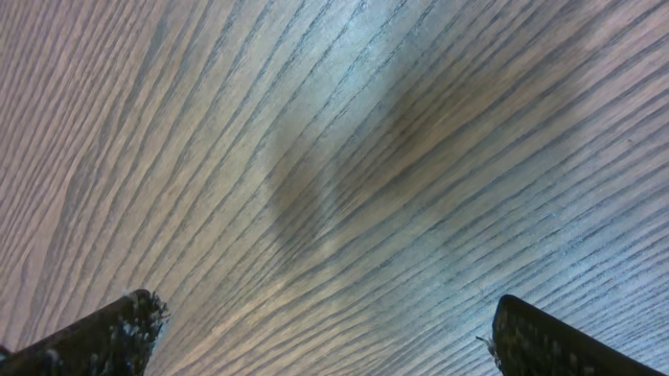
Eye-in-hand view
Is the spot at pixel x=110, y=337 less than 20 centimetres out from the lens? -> yes
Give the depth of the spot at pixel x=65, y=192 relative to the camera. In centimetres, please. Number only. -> 19.6
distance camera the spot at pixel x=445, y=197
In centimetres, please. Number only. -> 14.4
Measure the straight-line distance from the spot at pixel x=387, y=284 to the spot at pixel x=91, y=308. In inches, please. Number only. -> 7.8
